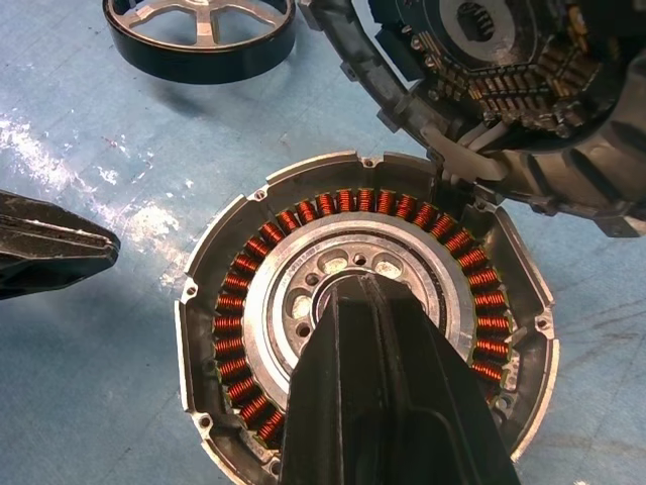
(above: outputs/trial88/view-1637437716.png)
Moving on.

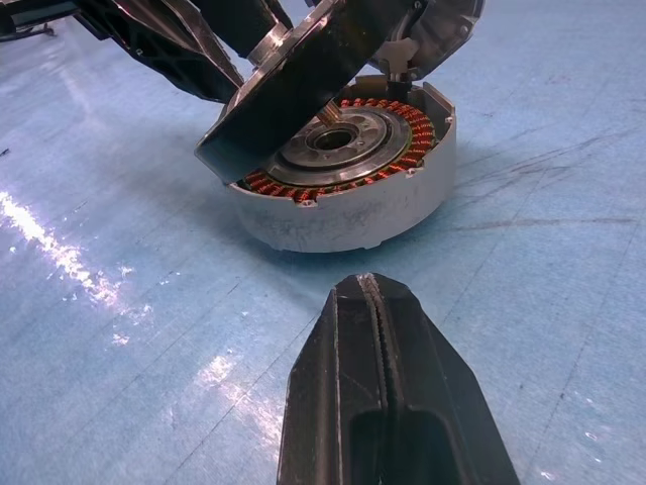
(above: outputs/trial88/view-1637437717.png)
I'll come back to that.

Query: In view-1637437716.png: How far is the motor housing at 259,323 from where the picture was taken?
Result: approx. 0.11 metres
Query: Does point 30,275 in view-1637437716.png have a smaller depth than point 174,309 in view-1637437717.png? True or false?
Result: true
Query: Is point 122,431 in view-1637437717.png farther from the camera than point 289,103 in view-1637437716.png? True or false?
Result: false
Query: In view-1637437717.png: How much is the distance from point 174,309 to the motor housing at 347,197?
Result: approx. 0.08 metres
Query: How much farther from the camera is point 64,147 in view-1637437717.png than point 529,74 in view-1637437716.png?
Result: 0.23 metres
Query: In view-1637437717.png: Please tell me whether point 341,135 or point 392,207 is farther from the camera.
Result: point 341,135
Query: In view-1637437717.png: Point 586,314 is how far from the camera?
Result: approx. 0.12 metres
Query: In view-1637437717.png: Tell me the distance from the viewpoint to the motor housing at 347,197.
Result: approx. 0.13 metres
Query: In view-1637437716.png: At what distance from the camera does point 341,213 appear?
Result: approx. 0.12 metres
